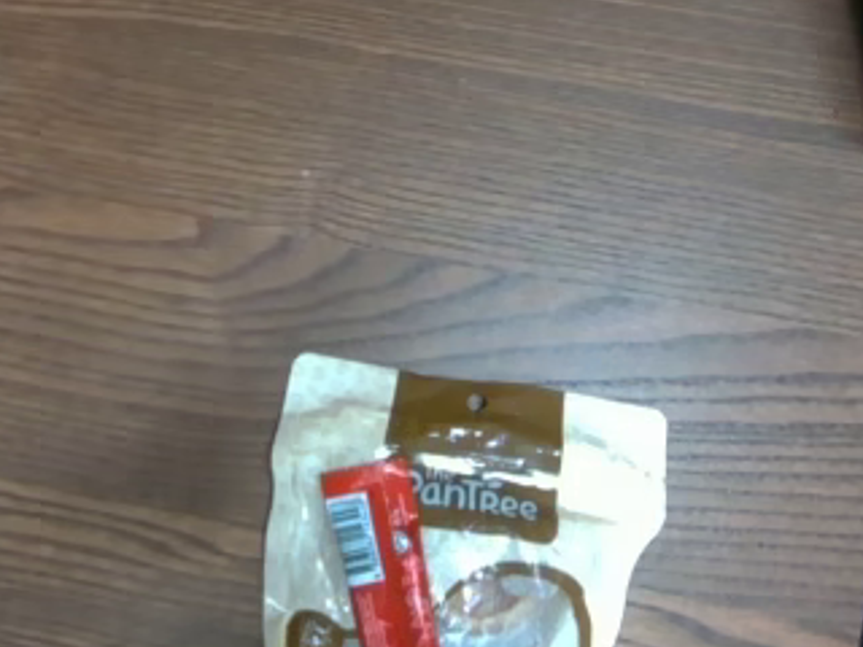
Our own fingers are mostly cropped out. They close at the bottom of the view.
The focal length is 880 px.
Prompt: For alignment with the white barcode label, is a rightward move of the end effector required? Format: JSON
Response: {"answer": false}

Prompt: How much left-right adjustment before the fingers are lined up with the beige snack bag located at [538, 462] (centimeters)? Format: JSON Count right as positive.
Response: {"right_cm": 5.9}

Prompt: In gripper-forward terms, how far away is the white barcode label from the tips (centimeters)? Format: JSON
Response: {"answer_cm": 19.0}

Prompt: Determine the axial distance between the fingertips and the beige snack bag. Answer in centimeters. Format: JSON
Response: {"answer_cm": 21.4}

